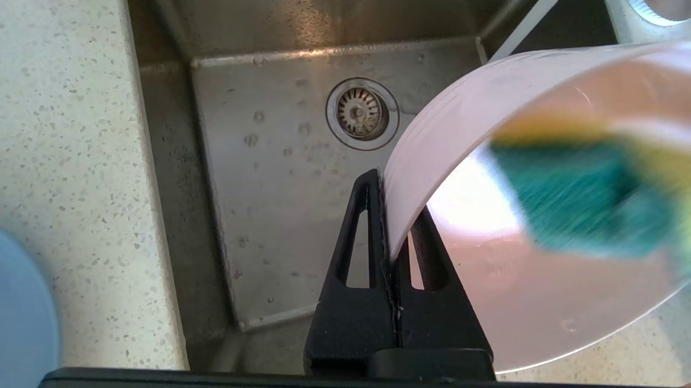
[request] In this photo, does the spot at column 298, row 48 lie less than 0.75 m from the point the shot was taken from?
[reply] Yes
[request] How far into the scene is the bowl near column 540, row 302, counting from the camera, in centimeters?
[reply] Close to 16.4 cm.
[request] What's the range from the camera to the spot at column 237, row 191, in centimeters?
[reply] I'd estimate 48.0 cm.
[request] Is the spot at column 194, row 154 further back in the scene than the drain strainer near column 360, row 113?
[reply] No
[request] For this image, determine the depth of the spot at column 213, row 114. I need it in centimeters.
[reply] Maybe 48.8 cm.
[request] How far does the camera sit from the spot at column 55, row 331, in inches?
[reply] 8.4 in from the camera.
